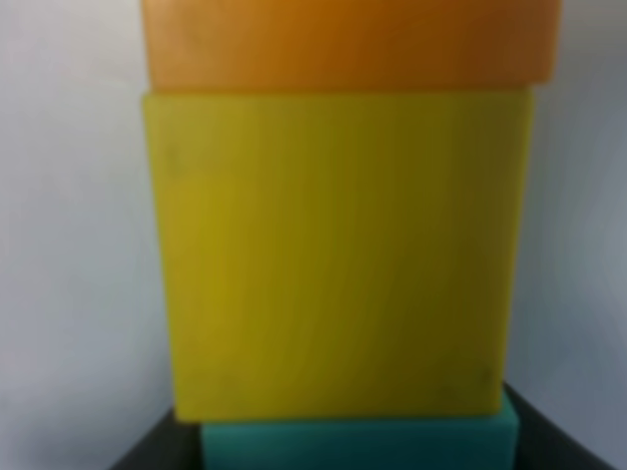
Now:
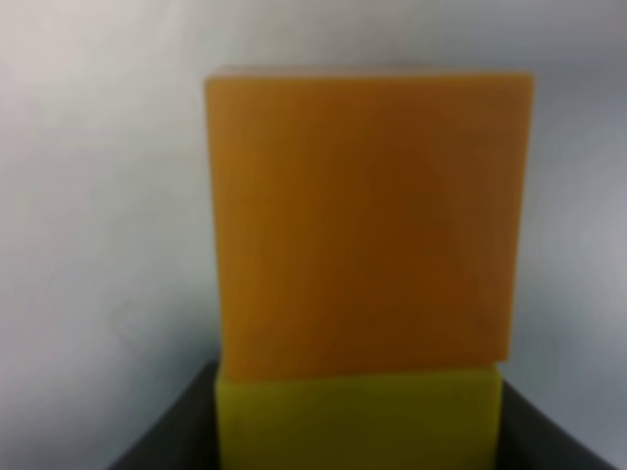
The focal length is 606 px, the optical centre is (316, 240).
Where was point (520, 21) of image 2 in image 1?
out of view
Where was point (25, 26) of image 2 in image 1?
out of view
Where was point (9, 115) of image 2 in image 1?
out of view
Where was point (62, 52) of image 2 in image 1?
out of view
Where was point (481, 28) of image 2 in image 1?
out of view
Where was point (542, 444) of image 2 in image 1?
on the gripper
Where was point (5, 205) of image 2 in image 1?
out of view
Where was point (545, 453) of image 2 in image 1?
on the gripper
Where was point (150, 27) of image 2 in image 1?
out of view
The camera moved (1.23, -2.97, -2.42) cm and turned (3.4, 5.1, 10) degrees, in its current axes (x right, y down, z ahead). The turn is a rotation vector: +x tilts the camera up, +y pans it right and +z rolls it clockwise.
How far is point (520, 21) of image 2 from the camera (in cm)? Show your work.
In image 1: out of view, so can't triangulate
Depth ≈ 11.9 cm
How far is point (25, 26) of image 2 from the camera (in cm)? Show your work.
In image 1: out of view, so can't triangulate
Depth ≈ 10.6 cm
